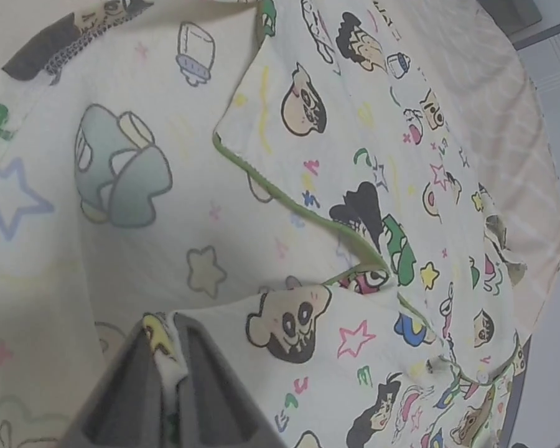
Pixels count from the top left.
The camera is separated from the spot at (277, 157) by 0.160 meters.
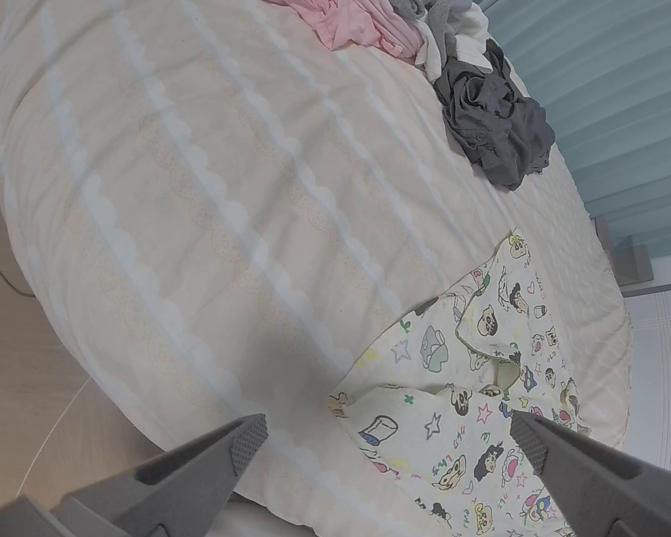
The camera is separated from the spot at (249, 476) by 0.160 meters.
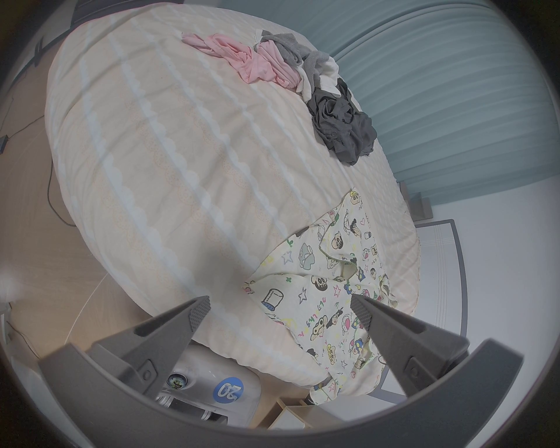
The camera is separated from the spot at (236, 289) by 0.184 meters.
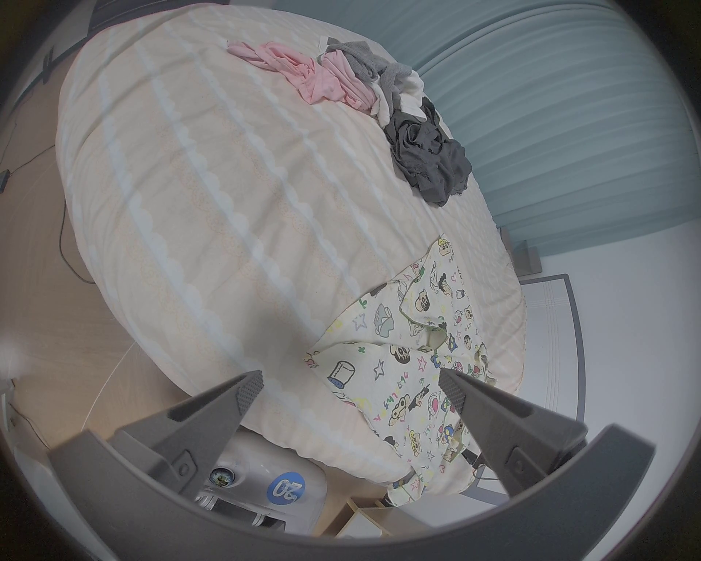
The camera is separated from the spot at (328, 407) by 0.196 meters.
